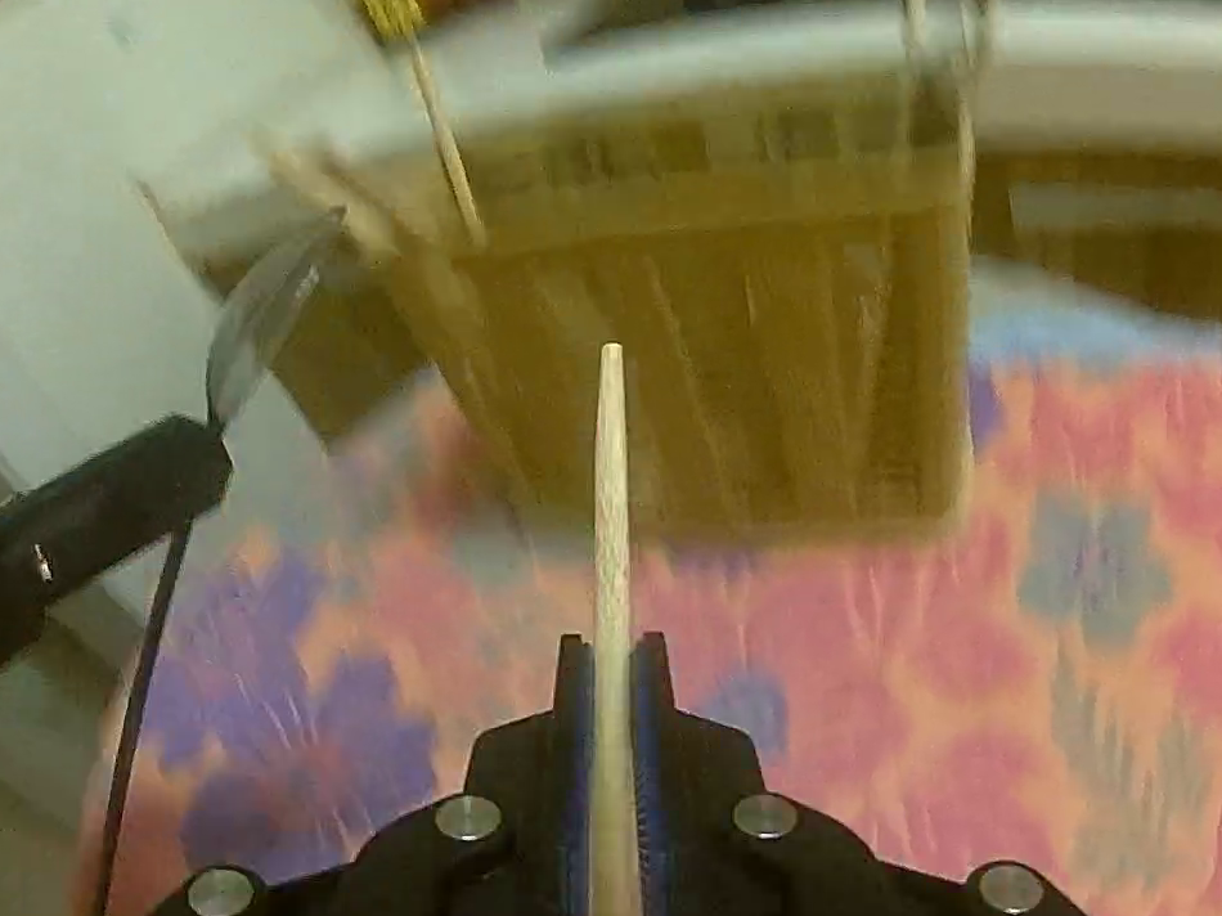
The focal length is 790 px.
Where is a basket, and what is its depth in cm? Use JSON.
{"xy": [771, 250], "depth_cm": 19.5}
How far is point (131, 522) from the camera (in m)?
0.121
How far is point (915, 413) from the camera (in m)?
0.230
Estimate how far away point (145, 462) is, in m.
0.124
